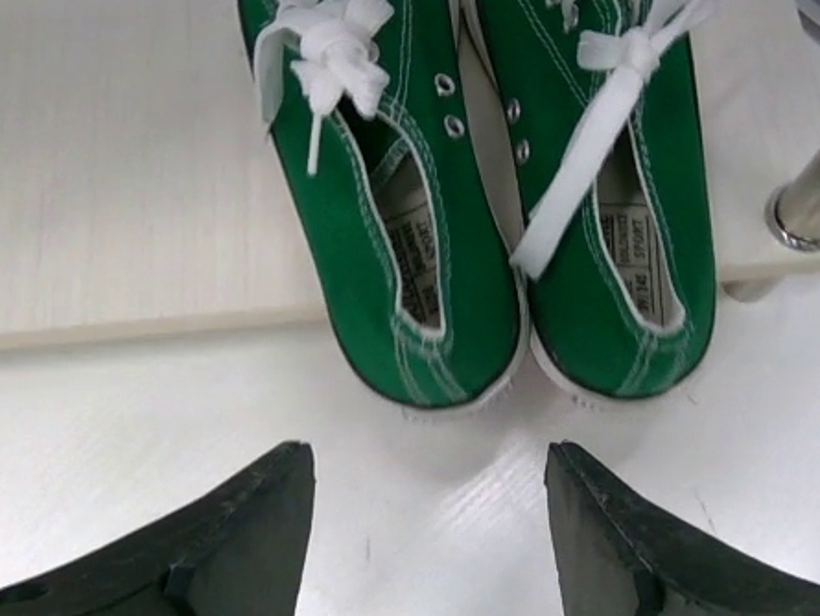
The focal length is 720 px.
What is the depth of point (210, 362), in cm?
34.0
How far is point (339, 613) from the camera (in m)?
0.309
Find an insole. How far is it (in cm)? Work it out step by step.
Pixel: (629, 227)
Opposite edges: (605, 244), (656, 228)
Span in the image = sqrt((656 - 605)^2 + (244 - 228)^2) = 53 px
Actual span ≈ 1.7 cm
Distance from the camera = focal length * actual span / span in the image = 720 * 1.7 / 53 = 23.1 cm
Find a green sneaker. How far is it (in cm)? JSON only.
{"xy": [347, 4], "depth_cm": 20.5}
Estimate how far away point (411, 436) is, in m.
0.329
